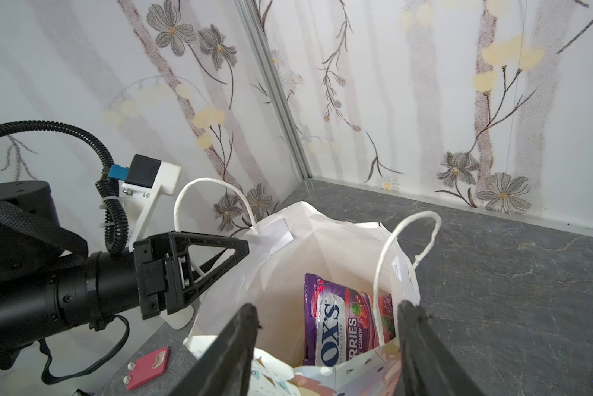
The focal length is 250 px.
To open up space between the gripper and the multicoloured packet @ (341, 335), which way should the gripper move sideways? left
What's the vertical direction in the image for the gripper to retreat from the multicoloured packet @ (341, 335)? up
